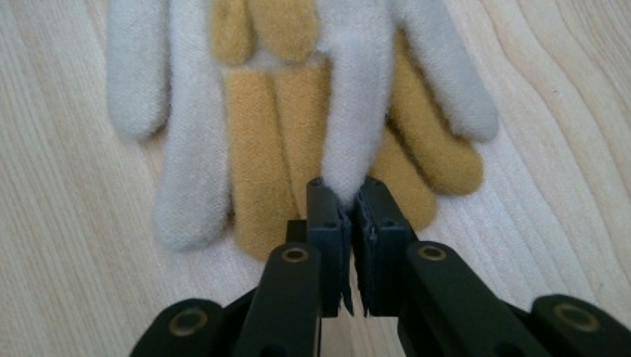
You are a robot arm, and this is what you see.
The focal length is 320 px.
Prompt: What distance separates the surface at (307, 185) from the camera, in mm?
Response: 92mm.

Prompt: Compute the depth of the surface at (125, 173) in camera coordinates. (Unit: mm)
Response: 121mm.

Prompt: Roughly how far is the surface at (468, 81) from the surface at (307, 185) in the actual scene, in mm?
Response: 73mm.

Prompt: Give the depth of the surface at (612, 201) relative to the camera. (Unit: mm)
Response: 126mm.

Prompt: i need the depth for the surface at (468, 81)
(Unit: mm)
Response: 117mm.

